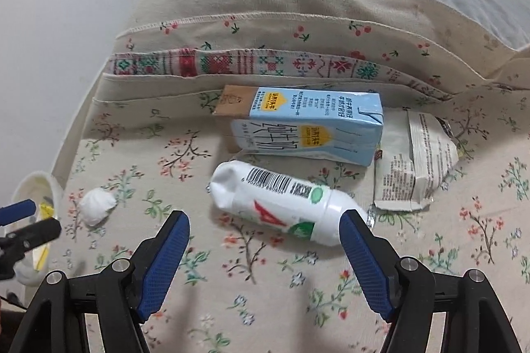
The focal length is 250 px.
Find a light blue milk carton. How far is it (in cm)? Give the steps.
Pixel: (304, 122)
Edge pixels: (231, 121), (382, 130)
Size in pixels = √((382 − 231)² + (130 − 121)²) = 151 px
Real size ≈ 10.4 cm
Depth = focal length × real size / size in pixels = 250 × 10.4 / 151 = 17.2 cm
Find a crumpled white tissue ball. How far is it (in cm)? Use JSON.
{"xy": [98, 206], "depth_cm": 20.3}
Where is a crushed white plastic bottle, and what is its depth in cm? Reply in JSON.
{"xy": [284, 202], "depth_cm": 15.9}
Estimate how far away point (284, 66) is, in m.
0.192
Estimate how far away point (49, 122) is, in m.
0.581
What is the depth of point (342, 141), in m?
0.175
